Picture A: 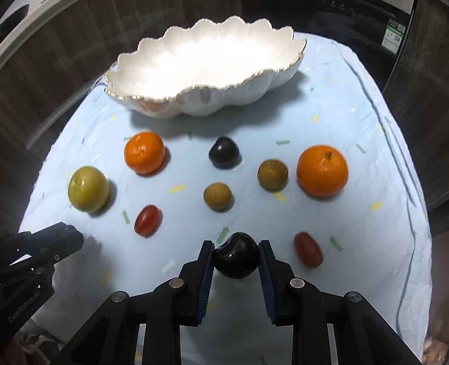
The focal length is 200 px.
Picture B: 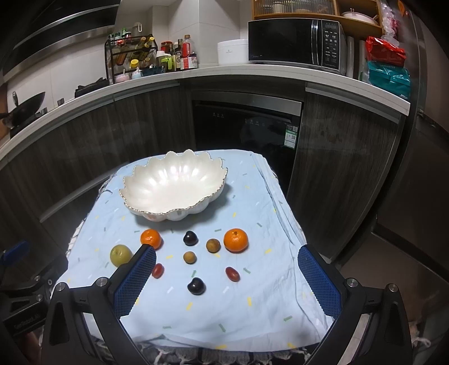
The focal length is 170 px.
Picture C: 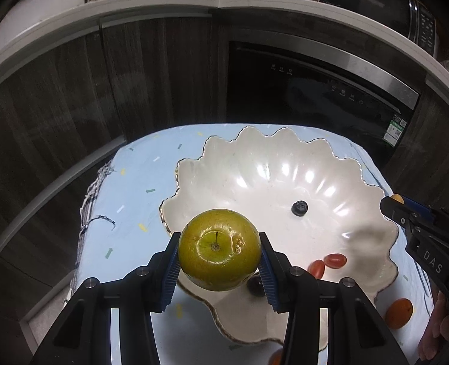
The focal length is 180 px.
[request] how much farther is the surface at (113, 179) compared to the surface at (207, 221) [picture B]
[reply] Roughly 13.7 cm farther from the camera.
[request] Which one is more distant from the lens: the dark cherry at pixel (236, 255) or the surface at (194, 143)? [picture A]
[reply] The surface at (194, 143) is further away.
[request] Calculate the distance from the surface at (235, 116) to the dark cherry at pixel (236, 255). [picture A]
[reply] The distance is about 16.8 cm.
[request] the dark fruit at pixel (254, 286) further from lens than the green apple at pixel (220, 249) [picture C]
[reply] Yes.
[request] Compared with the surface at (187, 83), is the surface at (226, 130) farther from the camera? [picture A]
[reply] No.
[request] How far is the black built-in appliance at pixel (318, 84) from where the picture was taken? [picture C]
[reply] About 39.8 cm.
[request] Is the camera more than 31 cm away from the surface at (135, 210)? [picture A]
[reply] No.
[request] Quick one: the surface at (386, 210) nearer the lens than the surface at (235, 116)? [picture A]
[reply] Yes.
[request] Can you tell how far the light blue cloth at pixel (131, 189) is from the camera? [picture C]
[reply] Its depth is about 25.4 cm.
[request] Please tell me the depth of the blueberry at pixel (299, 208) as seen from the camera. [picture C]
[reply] Around 22.8 cm.
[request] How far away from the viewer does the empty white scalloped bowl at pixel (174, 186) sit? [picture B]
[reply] Roughly 48.5 cm.
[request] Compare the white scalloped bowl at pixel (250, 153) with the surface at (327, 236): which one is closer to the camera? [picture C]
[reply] Looks like the surface at (327, 236).
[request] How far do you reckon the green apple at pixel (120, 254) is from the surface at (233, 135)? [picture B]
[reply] Somewhere around 64.3 cm.
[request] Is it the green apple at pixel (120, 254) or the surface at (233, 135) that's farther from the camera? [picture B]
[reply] The more distant is the surface at (233, 135).
